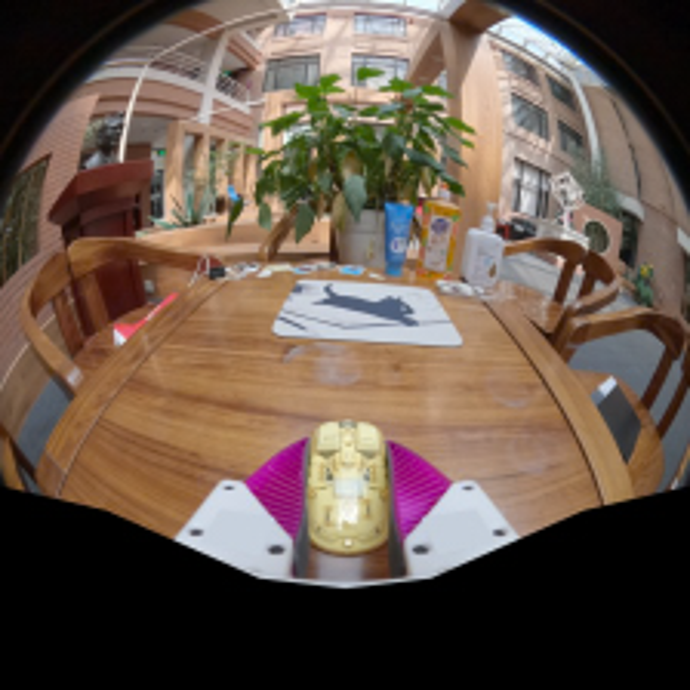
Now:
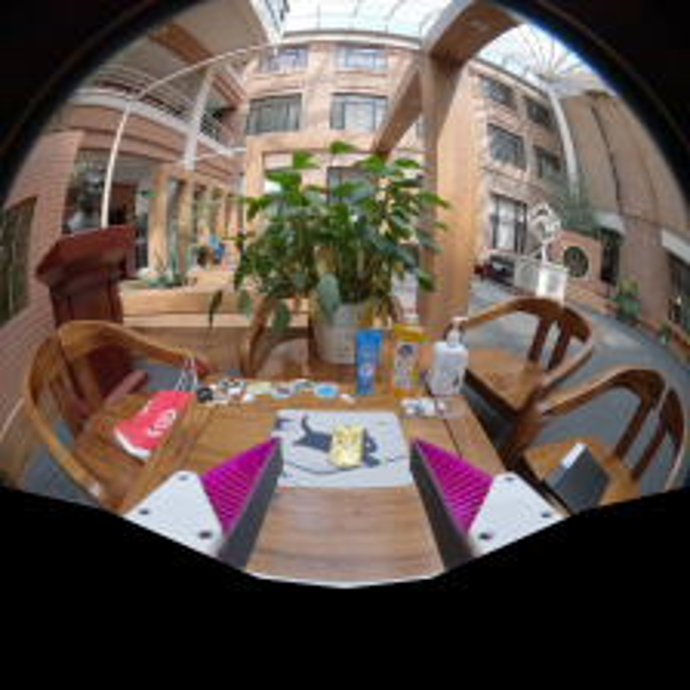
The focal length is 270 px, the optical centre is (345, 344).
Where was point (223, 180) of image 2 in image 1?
[240, 134]
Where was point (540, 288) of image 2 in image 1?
hidden
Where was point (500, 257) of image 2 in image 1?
[522, 220]
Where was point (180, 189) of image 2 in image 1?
[196, 143]
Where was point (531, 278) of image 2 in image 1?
hidden
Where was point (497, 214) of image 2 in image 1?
[520, 179]
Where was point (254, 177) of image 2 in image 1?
hidden
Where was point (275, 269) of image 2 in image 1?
[298, 183]
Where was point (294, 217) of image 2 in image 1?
[320, 130]
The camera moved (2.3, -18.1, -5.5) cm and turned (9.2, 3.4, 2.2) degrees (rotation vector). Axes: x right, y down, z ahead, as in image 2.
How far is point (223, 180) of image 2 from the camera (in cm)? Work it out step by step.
In image 1: (240, 134)
Lens distortion: too large to triangulate
Depth ≈ 567.8 cm
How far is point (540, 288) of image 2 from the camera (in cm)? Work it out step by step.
In image 1: hidden, so can't triangulate
Depth ≈ 451.3 cm
